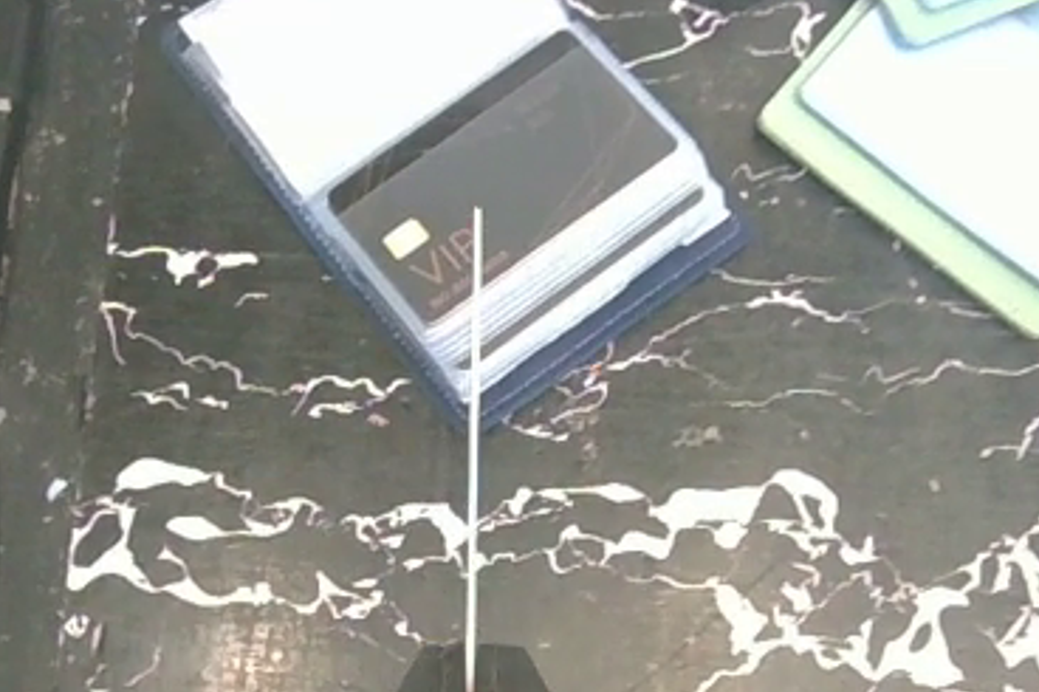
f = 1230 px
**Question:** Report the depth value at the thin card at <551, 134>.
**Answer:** It's roughly 34.0 cm from the lens.

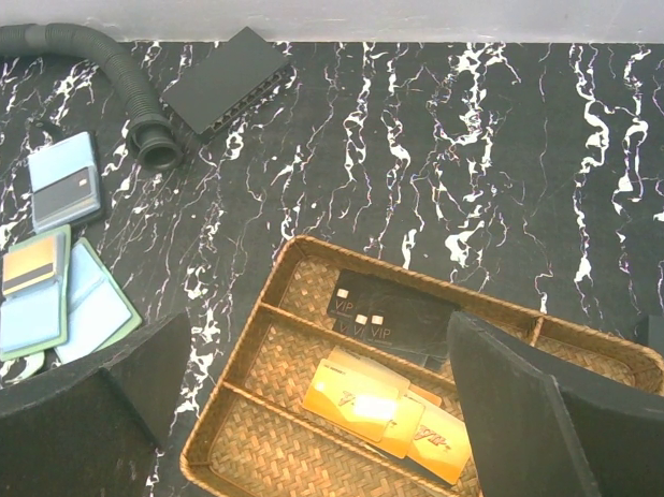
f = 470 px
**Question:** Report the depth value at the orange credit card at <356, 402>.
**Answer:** It's roughly 46.1 cm from the lens.

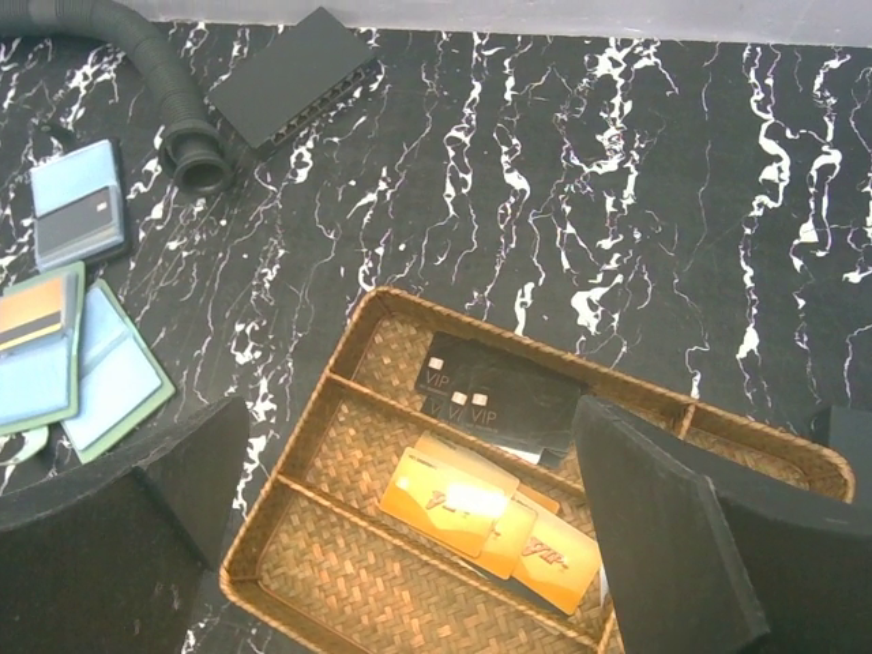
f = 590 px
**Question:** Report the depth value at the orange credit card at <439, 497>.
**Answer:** It's roughly 45.7 cm from the lens.

